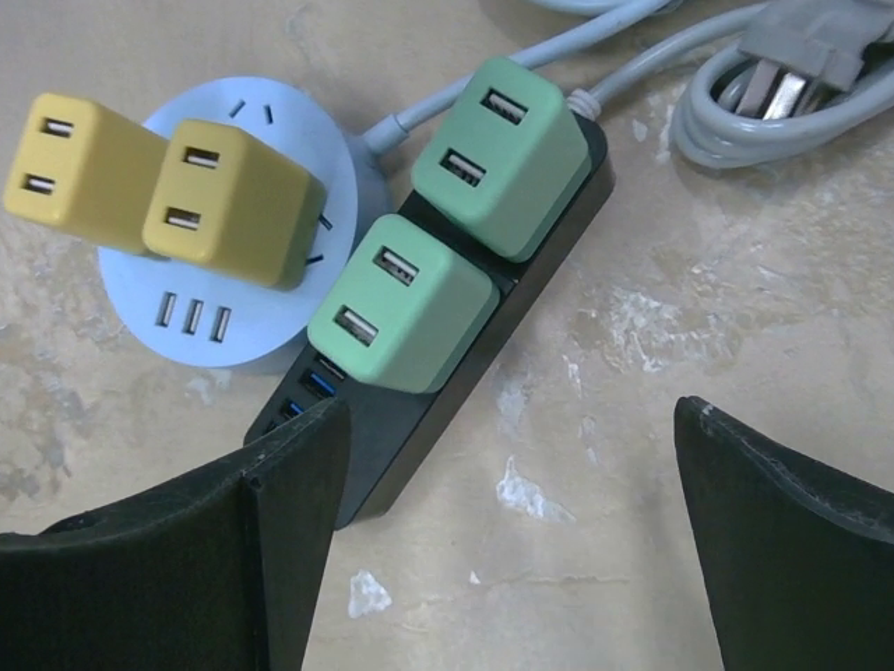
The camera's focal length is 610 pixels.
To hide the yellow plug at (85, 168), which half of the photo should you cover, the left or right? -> left
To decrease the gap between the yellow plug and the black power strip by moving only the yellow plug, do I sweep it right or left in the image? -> right
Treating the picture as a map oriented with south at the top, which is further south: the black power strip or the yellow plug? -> the yellow plug
